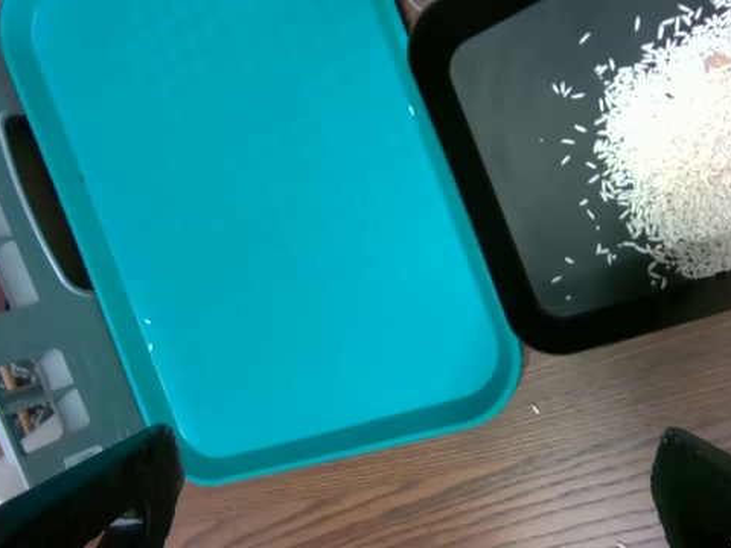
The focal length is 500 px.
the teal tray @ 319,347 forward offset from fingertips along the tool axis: 21 cm.
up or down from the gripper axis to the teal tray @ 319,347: Down.
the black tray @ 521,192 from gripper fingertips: 21 cm.
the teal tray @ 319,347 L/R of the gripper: Left.
